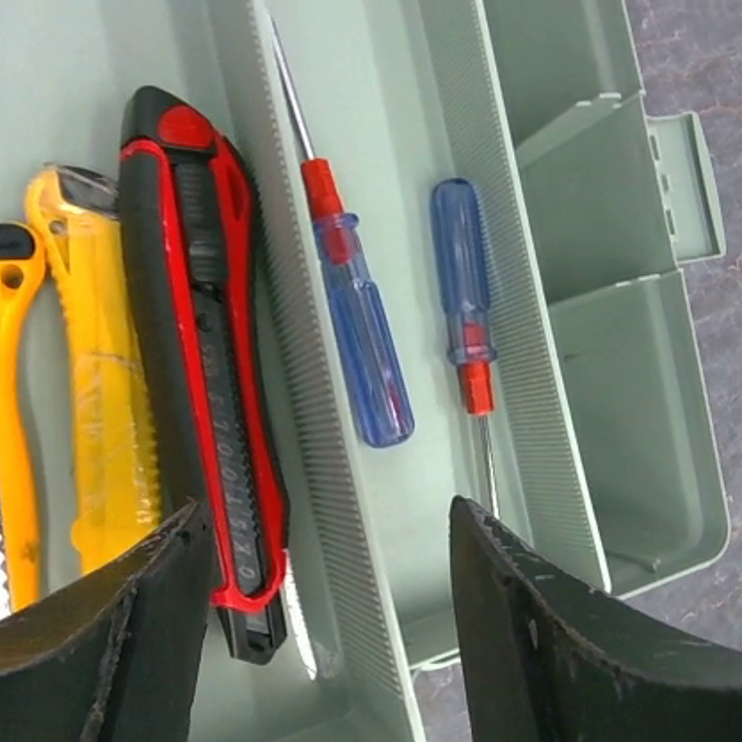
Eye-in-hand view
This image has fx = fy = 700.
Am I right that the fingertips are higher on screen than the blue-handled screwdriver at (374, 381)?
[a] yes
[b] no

[b]

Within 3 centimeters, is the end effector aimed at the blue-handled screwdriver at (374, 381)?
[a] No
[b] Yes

[a]

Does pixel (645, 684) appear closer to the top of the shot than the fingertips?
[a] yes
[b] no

[b]

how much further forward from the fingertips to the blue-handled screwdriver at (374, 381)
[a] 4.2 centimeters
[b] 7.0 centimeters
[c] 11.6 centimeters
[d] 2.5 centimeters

[c]

